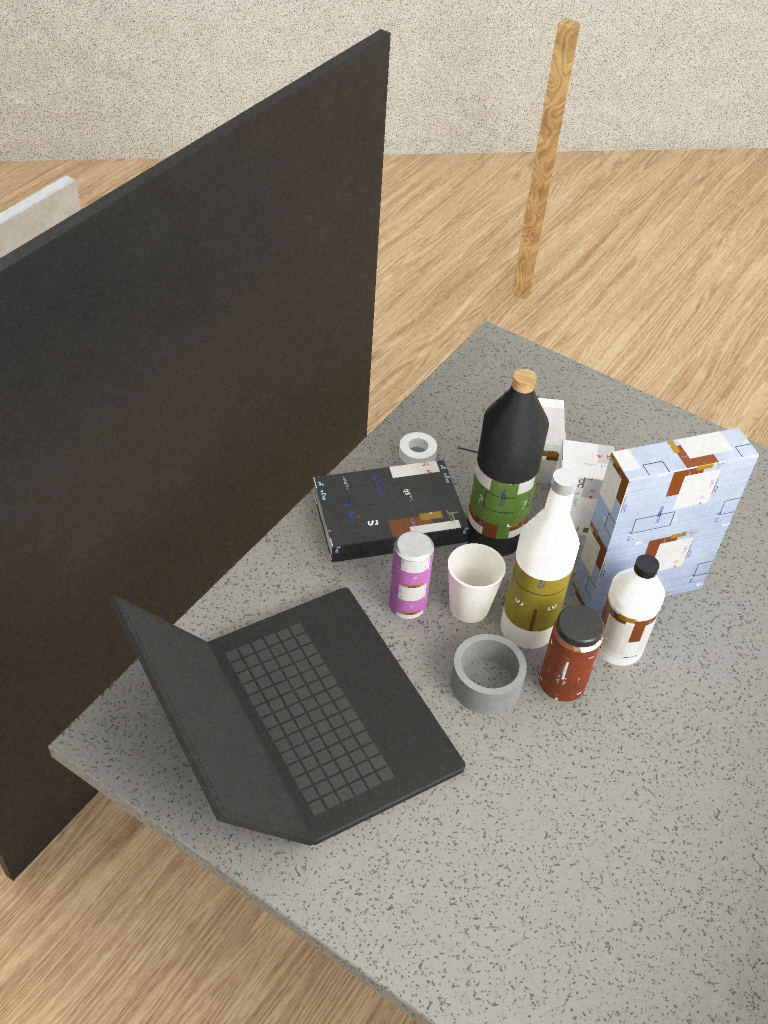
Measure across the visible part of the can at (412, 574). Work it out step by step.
Real size ~ 5.1 cm
Edge pixels: (391, 572), (429, 577)
Size in pixels = sqrt((429 - 391)**2 + (577 - 572)**2) = 38 px
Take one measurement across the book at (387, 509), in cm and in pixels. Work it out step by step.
Real size ~ 20.9 cm
Edge pixels: (320, 520), (458, 499)
Size in pixels = sqrt((458 - 320)**2 + (520 - 499)**2) = 140 px
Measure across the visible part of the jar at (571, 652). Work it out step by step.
Real size ~ 6.0 cm
Edge pixels: (548, 645), (594, 660)
Size in pixels = sqrt((594 - 548)**2 + (660 - 645)**2) = 48 px
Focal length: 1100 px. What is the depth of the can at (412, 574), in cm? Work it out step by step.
Distance from the camera = focal length * real size / size in pixels = 1100 * 5.1 / 38 = 147.6 cm
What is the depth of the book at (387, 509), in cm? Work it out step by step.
Distance from the camera = focal length * real size / size in pixels = 1100 * 20.9 / 140 = 164.2 cm
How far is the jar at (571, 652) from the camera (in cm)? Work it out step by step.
Distance from the camera = focal length * real size / size in pixels = 1100 * 6.0 / 48 = 137.5 cm
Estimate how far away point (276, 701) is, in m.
1.414
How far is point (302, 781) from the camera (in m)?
1.340
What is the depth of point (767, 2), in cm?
350.1
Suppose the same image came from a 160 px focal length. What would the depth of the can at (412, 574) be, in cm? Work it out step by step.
Distance from the camera = focal length * real size / size in pixels = 160 * 5.1 / 38 = 21.5 cm
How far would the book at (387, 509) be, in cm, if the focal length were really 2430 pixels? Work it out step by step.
Distance from the camera = focal length * real size / size in pixels = 2430 * 20.9 / 140 = 362.8 cm
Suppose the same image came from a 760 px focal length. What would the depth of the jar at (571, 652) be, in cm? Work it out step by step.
Distance from the camera = focal length * real size / size in pixels = 760 * 6.0 / 48 = 95.0 cm
